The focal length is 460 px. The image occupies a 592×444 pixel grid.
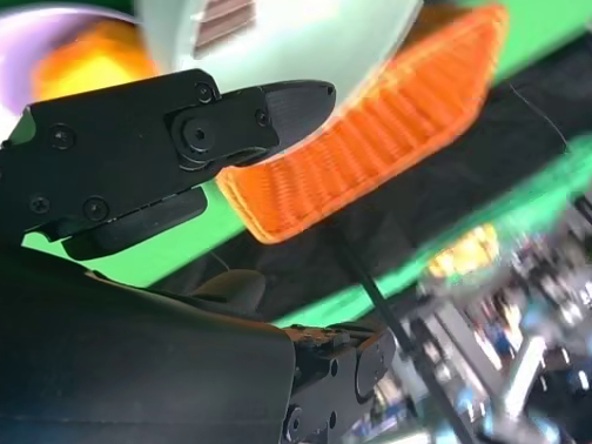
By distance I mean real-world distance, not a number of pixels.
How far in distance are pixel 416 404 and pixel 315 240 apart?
0.79 m

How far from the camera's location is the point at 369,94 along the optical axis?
21.03 inches

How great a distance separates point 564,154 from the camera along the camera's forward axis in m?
0.97

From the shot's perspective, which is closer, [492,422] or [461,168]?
[461,168]

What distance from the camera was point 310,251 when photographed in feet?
3.33

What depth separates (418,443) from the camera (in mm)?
1367

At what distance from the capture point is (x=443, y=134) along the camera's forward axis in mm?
522

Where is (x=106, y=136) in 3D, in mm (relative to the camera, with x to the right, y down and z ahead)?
(-29, -13, 71)

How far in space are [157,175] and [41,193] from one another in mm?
19

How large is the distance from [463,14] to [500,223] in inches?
29.38

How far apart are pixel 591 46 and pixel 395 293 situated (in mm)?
744

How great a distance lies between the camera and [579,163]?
1.03 meters

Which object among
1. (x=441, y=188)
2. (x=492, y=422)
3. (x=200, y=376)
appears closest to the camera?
(x=200, y=376)

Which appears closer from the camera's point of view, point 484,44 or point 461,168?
point 484,44

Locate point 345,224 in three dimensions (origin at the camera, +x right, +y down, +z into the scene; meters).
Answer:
(0.113, 0.007, 1.023)

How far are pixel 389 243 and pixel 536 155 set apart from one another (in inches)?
14.93

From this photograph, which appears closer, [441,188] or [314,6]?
[314,6]

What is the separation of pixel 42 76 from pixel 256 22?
15.3cm

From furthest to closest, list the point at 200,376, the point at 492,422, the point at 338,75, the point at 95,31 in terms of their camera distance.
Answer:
the point at 492,422
the point at 338,75
the point at 95,31
the point at 200,376

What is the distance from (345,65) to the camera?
14.11 inches

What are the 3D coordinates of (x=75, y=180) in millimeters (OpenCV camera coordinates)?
(-32, -6, 67)

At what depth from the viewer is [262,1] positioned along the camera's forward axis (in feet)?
1.09

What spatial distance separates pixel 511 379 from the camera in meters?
1.54
